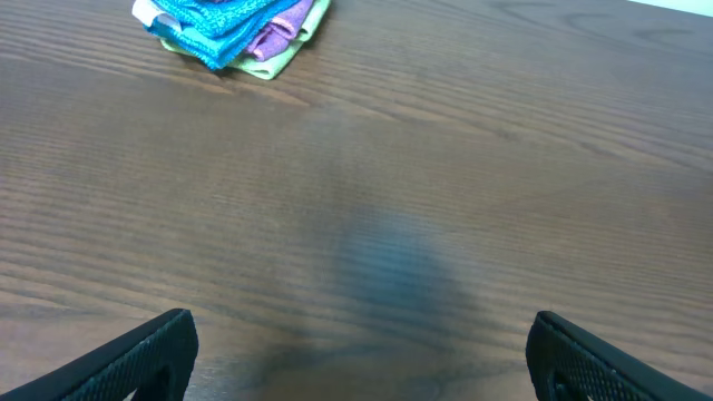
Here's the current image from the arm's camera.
Find the distance between the point at [466, 359] and the camera. In inches, please.
Answer: 7.8 inches
How far is the point at [359, 19] beyond the point at [650, 253] as seen from the camera in inches?
Answer: 4.8 inches
Please give distance of the point at [89, 64] from the point at [627, 265]. In inches, please.
Answer: 17.0 inches
Compared with the point at [418, 221], is the point at [99, 66] closer to the camera?
Answer: no
Depth to the point at [89, 64], please. In inches, please.
Answer: 11.2 inches
